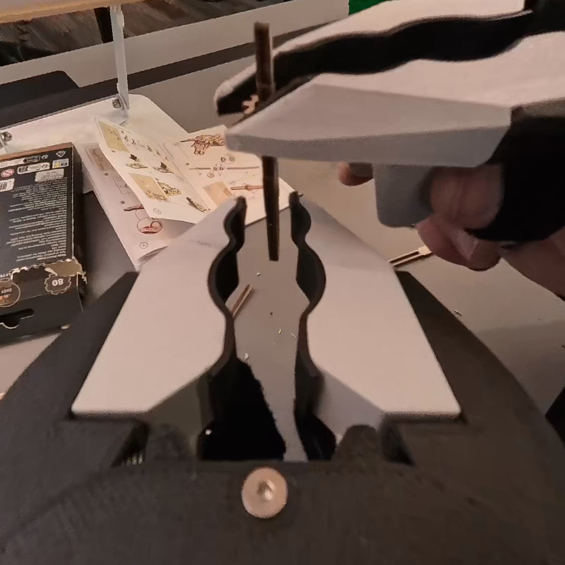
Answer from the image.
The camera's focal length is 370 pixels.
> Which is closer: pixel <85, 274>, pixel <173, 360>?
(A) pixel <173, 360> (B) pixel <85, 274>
(A) pixel <173, 360>
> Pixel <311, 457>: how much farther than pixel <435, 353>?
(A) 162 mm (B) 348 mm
(A) 162 mm
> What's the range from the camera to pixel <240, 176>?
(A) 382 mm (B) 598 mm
(A) 382 mm
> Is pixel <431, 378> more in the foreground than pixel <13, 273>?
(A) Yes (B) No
(A) Yes
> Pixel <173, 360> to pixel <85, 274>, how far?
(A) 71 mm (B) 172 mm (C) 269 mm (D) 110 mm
(C) 269 mm
